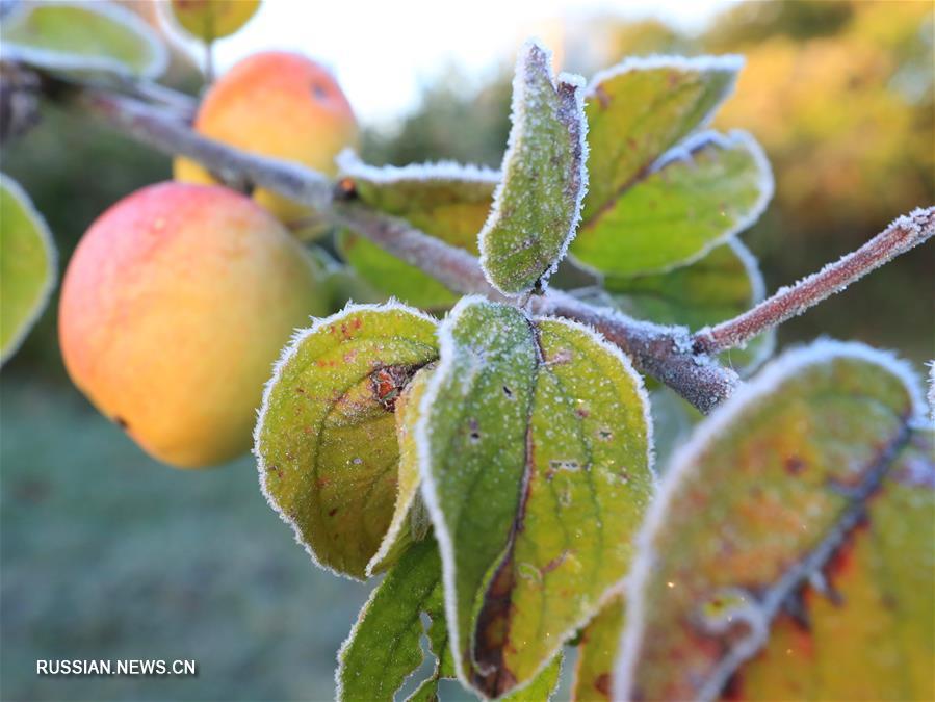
Question: Give your best guess for how wide the frost-covered apple at column 184, row 316 is.
Answer: 4.6 cm

Question: Please estimate how far the frost-covered apple at column 184, row 316 lies from the green leaf at column 340, row 430.
Answer: 7.6 cm

Question: Report the depth value at the frost-covered apple at column 184, row 316.
Answer: 24.5 cm

Question: Looking at this photo, what's the depth of the green leaf at column 340, row 430?
Answer: 18.1 cm

